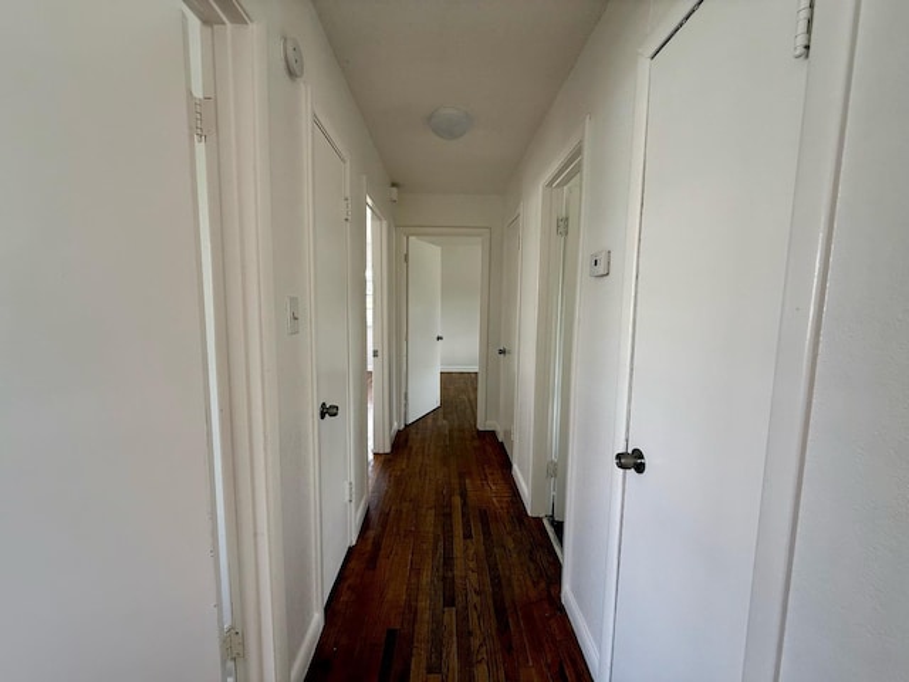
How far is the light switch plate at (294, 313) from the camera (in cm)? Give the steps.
Edge pixels: (294, 296), (294, 334)
Physical span ≈ 12.8 cm
Span in pixels = 334 - 296 = 38 px
Focal length ≈ 380 px
Depth = focal length · physical span / span in pixels = 380 · 12.8 / 38 = 128.0 cm
